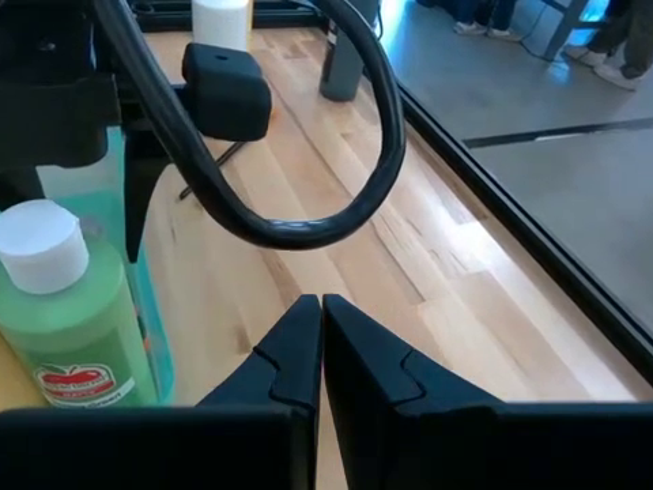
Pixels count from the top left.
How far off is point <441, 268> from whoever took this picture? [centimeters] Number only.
39.1
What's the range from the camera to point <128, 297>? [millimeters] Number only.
181
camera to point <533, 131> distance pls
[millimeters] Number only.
2393
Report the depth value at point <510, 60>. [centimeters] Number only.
299.5
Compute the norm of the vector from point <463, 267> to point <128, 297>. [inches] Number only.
11.6
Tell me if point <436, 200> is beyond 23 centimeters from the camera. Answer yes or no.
yes
